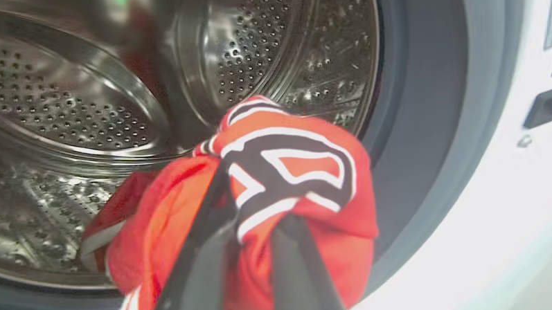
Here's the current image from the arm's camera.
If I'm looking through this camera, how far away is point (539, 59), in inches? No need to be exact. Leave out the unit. 6
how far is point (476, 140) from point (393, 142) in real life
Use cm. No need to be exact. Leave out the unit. 7
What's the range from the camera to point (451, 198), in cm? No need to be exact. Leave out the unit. 21
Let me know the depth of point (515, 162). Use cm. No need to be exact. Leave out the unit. 20
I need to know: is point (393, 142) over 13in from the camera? no
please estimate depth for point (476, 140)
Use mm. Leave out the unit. 193
